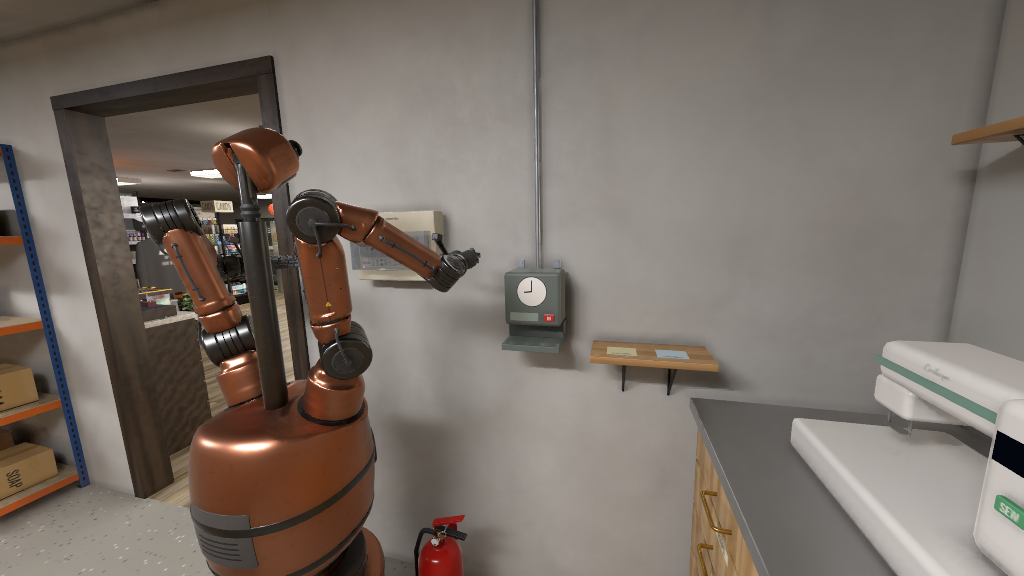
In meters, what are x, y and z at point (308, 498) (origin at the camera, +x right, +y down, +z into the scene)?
(-0.444, 0.459, 0.802)

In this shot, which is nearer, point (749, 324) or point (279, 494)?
point (279, 494)

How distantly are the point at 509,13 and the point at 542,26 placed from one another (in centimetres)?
11.5

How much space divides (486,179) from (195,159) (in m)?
5.227

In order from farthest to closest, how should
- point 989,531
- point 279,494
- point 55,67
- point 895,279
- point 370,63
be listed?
point 55,67
point 370,63
point 895,279
point 279,494
point 989,531

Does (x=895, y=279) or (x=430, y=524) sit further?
(x=430, y=524)

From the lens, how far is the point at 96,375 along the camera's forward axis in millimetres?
1979

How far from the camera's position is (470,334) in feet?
4.411

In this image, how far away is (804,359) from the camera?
1.070 metres

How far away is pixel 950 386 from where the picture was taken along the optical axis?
1.835ft

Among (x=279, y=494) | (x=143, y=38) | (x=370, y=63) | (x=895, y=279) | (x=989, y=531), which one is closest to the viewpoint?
(x=989, y=531)

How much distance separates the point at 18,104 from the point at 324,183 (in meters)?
1.805

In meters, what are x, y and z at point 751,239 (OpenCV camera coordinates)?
(0.689, -0.139, 1.057)

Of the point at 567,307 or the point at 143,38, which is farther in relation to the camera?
the point at 143,38

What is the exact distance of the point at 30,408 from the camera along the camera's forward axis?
6.356 ft

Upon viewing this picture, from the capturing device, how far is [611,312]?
1.196 metres

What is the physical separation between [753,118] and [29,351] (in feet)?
12.132

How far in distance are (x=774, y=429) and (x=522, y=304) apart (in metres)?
0.740

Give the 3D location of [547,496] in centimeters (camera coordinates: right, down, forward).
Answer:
(13.2, 77.6, 136.8)

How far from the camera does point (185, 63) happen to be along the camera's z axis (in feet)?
4.882

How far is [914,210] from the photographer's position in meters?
0.949

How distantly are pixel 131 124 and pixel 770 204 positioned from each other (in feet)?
14.978

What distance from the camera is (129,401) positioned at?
6.398ft
